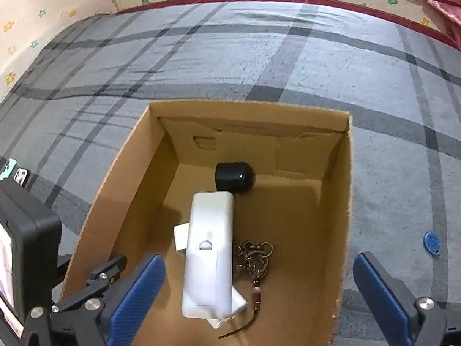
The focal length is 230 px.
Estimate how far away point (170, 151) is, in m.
0.285
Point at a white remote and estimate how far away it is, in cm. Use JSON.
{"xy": [209, 251], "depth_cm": 20.9}
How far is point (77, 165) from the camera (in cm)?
33.3
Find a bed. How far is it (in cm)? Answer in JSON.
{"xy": [398, 114], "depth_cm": 35.4}
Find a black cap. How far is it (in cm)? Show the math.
Pixel: (235, 176)
Endpoints: (214, 178), (254, 178)
Size in the image = 254 − 214 = 40 px
Physical size ≈ 4.6 cm
Distance from the camera = focal length × physical size / size in the image = 230 × 4.6 / 40 = 26.4 cm
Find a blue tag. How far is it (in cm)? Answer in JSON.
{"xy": [431, 240], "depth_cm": 23.9}
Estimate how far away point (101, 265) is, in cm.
17.5
